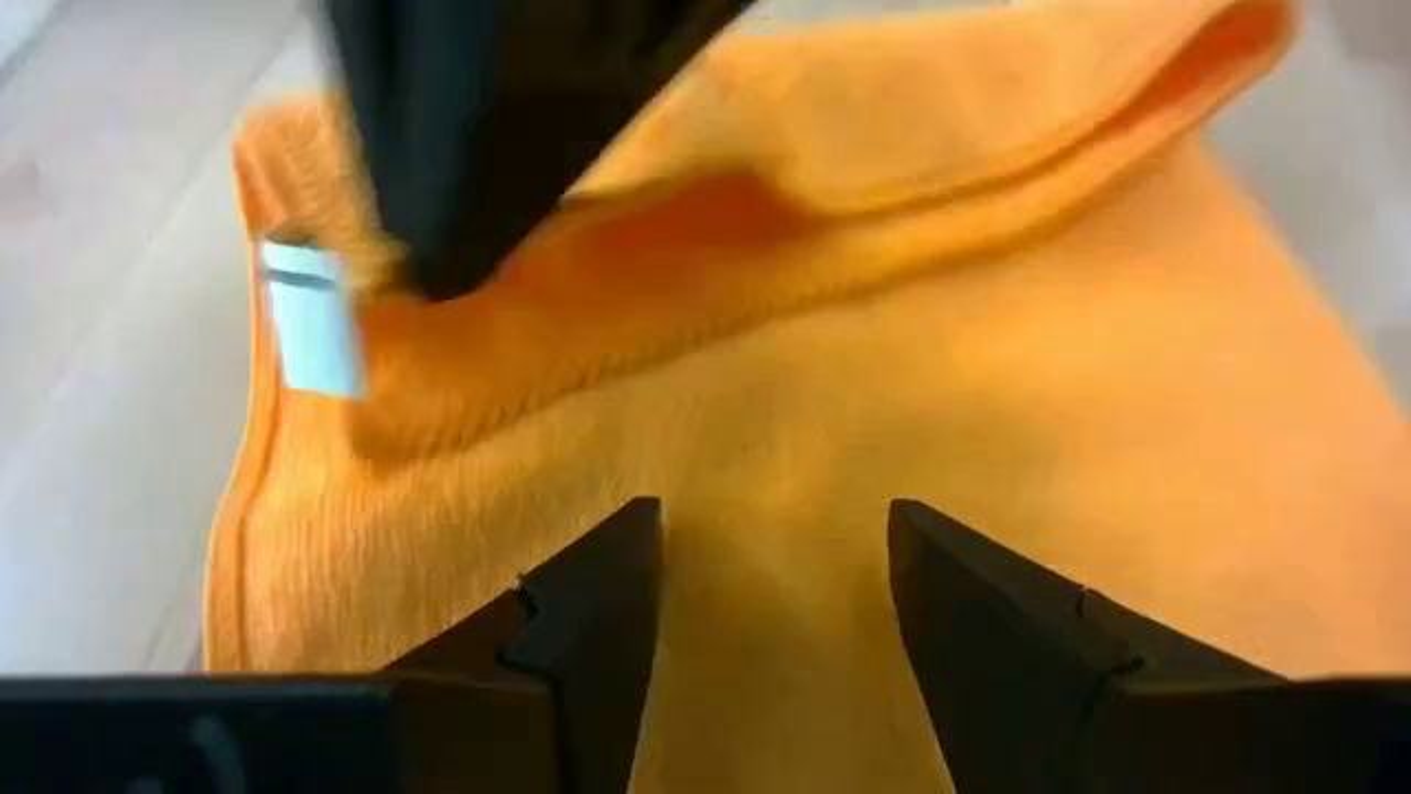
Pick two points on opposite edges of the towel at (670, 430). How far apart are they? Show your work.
Actual span ≈ 19.1 cm
Edges: (234, 478), (1358, 355)
Apparent span = sqrt((1358 - 234)^2 + (478 - 355)^2) = 1131 px
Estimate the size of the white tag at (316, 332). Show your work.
Actual span ≈ 1.9 cm
Edges: (297, 245), (330, 394)
Apparent span = sqrt((330 - 297)^2 + (394 - 245)^2) = 153 px
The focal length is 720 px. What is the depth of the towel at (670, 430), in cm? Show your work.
Distance from the camera = focal length * actual span / apparent span = 720 * 19.1 / 1131 = 12.2 cm
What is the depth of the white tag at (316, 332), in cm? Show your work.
Distance from the camera = focal length * actual span / apparent span = 720 * 1.9 / 153 = 8.9 cm
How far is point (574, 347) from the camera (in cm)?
11.6
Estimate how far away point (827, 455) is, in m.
0.115
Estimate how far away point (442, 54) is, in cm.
5.9
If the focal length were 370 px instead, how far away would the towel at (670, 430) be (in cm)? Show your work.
Distance from the camera = focal length * actual span / apparent span = 370 * 19.1 / 1131 = 6.2 cm
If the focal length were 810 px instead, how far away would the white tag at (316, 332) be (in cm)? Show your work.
Distance from the camera = focal length * actual span / apparent span = 810 * 1.9 / 153 = 10.1 cm
